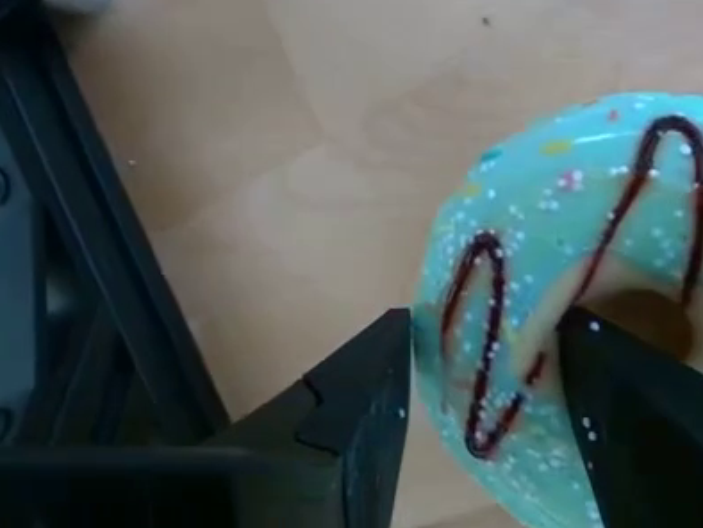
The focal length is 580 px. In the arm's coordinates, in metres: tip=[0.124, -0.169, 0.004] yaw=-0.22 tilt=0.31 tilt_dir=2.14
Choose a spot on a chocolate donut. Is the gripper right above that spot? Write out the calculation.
Chocolate donut: at (678, 214)
Where the gripper would land: (469, 331)
Gap right in the picture ≈ 0.034 m
Gap up in the picture ≈ 0.024 m
Picture right, in the arm's axes = (cos(yaw), sin(yaw)) = (cos(-0.22), sin(-0.22)) = (0.976, -0.218)
Picture up, in the arm's axes = (-sin(yaw), cos(yaw)) = (0.218, 0.976)
Move = gap right * picture right + gap up * picture up = 0.034 * (0.976, -0.218) + 0.024 * (0.218, 0.976) = (0.038, 0.016) m
New position = tip + move = (0.124, -0.169) + (0.038, 0.016) = (0.162, -0.153) m
Length of the move = sqrt(0.038^2 + 0.016^2) = 0.041 m
Lined up (within 0.02 m)? 0.041 >= 0.02, so no
